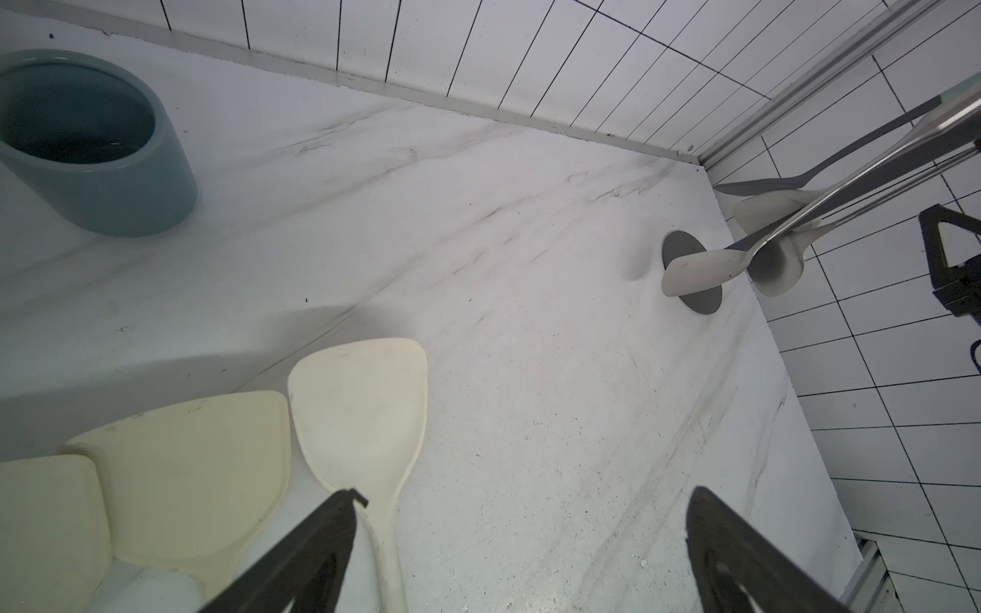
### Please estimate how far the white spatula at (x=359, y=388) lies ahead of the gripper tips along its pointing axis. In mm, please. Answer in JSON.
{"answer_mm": 133}

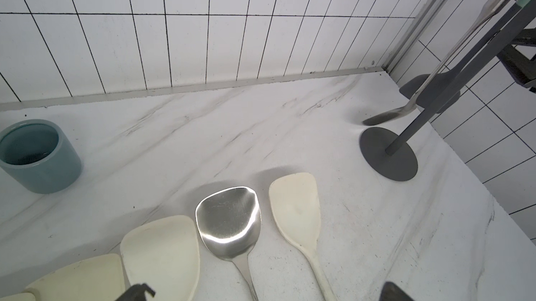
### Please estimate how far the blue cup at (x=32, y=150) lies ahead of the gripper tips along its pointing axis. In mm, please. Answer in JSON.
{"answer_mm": 248}

